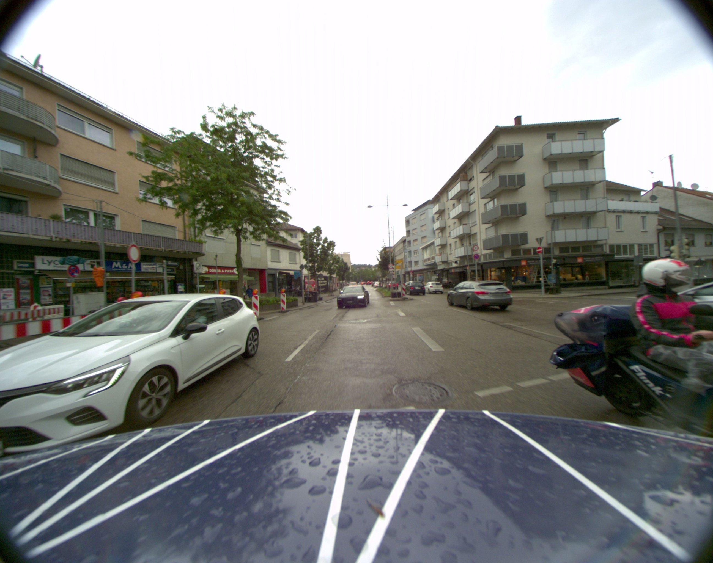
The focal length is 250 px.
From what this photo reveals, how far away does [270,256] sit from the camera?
30344 millimetres

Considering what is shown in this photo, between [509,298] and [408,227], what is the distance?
5930 centimetres

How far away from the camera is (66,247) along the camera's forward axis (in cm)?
1306

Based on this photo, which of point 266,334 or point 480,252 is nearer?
point 266,334

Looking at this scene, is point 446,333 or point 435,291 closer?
point 446,333

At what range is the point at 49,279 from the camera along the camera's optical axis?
13.2 m

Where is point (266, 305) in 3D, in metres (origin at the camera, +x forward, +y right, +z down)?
(16.04, -5.86, 1.38)

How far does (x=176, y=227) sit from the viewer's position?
64.2ft

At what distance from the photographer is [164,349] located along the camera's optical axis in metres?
3.15

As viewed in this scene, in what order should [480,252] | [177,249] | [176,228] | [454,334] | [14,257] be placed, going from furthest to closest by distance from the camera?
[480,252] → [176,228] → [177,249] → [14,257] → [454,334]

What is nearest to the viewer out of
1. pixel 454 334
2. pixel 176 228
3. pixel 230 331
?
pixel 230 331

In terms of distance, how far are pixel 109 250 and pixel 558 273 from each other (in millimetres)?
35960

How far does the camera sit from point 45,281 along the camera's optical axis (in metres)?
13.2

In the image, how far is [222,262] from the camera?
76.1ft

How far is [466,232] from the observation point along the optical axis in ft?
105

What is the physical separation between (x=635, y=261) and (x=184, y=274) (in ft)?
131

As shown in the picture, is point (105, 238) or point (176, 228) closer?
point (105, 238)

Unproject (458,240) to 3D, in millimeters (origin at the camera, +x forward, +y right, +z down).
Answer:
(36208, 14614, -6333)

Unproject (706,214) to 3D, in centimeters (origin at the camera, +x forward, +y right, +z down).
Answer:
(3147, 4385, -883)

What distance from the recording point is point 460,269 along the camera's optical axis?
30780mm

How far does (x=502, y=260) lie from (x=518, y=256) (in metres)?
2.27

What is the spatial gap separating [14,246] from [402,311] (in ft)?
63.8

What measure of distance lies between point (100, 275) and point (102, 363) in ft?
44.8
